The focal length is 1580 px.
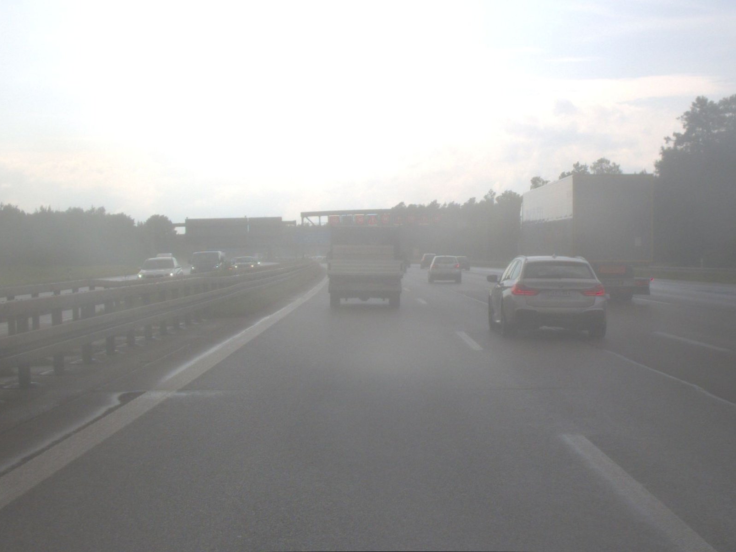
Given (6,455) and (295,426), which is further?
(295,426)

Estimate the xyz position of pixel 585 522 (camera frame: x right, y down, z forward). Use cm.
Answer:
(123, 139, 893)

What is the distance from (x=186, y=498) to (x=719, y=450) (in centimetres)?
447

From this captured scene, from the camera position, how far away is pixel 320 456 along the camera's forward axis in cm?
1194

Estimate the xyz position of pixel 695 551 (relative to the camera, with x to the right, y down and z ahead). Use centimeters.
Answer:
(168, 140, 805)

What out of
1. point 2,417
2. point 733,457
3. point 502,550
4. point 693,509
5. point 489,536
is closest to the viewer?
point 502,550

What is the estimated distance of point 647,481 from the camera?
34.1 ft

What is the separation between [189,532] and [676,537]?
2.67 m

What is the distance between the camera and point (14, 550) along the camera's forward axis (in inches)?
319

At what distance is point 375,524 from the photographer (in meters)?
8.63

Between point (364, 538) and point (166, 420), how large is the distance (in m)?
6.42

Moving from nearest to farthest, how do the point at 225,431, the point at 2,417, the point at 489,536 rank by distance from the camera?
1. the point at 489,536
2. the point at 225,431
3. the point at 2,417

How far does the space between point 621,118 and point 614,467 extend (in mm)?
37787

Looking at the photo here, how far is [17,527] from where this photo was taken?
28.9 feet

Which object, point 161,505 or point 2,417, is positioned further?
point 2,417

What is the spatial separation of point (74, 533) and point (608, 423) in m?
6.63

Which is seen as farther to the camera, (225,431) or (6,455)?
(225,431)

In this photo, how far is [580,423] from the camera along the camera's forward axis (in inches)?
557

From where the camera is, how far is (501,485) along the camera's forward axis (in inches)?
403

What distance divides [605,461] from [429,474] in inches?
57.0

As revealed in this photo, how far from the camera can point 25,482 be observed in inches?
414

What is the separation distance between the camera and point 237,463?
11488 millimetres

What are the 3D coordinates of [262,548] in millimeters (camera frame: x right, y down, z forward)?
(-538, 1384, 8078)
